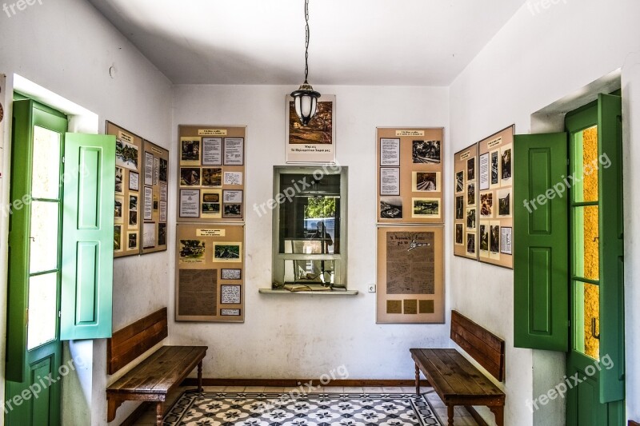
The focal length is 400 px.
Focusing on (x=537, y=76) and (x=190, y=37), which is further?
(x=190, y=37)

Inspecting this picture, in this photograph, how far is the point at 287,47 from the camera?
12.2 feet

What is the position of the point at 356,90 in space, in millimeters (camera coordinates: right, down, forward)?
(430, -1446, 4695)

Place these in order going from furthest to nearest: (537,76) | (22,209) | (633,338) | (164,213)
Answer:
(164,213) → (537,76) → (22,209) → (633,338)

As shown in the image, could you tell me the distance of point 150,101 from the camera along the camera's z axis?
4.09m

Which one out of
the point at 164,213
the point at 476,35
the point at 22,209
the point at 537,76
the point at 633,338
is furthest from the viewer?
the point at 164,213

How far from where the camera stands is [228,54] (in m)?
3.88

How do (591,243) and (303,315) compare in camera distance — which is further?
(303,315)

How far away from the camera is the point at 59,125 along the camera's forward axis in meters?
2.94

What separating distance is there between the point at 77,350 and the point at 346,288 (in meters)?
2.70

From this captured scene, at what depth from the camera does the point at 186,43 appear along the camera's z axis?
12.0 feet

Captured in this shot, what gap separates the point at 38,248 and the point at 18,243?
0.45 metres

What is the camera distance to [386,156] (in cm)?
466

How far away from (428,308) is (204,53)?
3641mm

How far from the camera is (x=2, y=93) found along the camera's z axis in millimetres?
2154

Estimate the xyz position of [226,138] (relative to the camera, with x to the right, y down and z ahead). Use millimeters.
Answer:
(-1103, -873, 4664)

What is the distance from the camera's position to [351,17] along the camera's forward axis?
314 centimetres

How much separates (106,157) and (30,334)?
130cm

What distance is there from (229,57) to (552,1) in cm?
277

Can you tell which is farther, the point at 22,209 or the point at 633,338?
the point at 22,209

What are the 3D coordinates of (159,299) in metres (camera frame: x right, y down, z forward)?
(-1.75, 0.94, 4.34)

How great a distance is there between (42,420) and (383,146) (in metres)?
3.97

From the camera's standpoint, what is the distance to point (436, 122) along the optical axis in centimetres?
468
